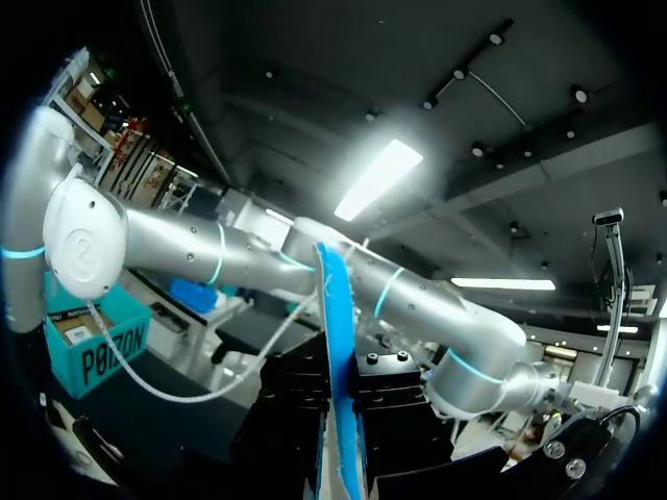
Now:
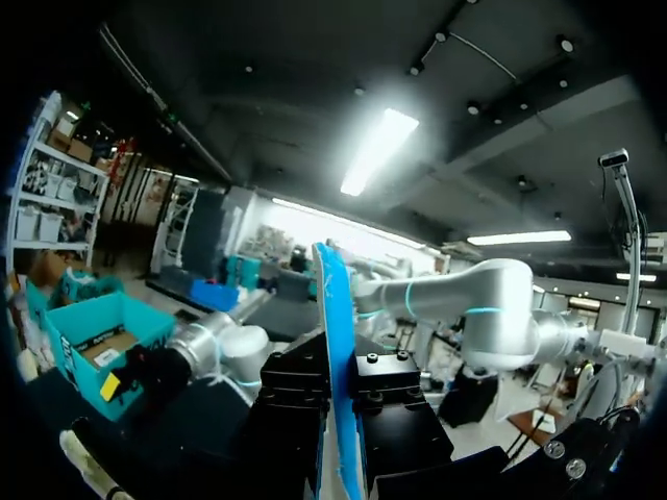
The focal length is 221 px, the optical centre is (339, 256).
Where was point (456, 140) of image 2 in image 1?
[457, 179]
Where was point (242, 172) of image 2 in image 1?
[242, 177]
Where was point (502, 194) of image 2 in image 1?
[494, 238]
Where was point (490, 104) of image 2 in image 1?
[495, 148]
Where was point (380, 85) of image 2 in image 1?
[392, 115]
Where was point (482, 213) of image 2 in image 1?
[470, 254]
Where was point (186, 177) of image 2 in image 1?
[186, 170]
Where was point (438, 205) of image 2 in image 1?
[428, 242]
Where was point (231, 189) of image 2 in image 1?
[228, 191]
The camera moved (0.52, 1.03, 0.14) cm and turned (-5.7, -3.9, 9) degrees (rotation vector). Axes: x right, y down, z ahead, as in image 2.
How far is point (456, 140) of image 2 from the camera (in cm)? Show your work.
Match in image 1: (457, 179)
Lens distortion: too large to triangulate
Depth by eye: about 199.2 cm
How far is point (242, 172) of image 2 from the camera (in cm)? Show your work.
Match in image 1: (242, 177)
Lens distortion: too large to triangulate
Depth by eye: about 426.2 cm
